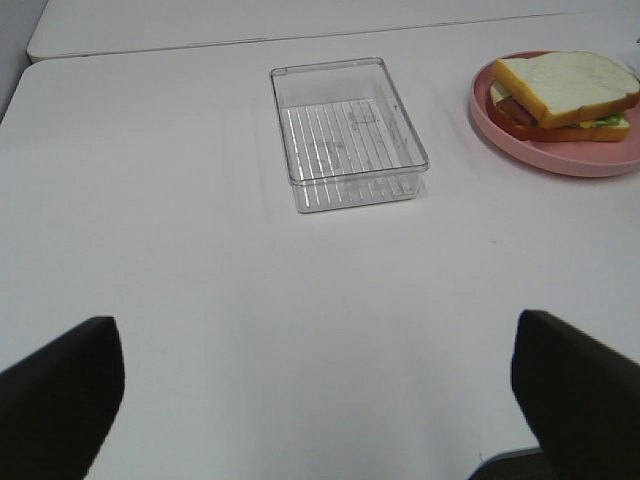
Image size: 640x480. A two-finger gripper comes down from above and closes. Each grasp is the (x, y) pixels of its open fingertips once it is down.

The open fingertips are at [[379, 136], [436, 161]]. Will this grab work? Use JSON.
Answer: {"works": true}

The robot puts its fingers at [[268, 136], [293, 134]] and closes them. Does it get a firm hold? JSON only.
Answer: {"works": true}

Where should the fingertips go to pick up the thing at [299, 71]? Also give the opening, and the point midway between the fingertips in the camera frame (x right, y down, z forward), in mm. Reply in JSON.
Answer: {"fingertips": [[371, 118], [411, 110]], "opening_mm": 48, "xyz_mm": [83, -116, 554]}

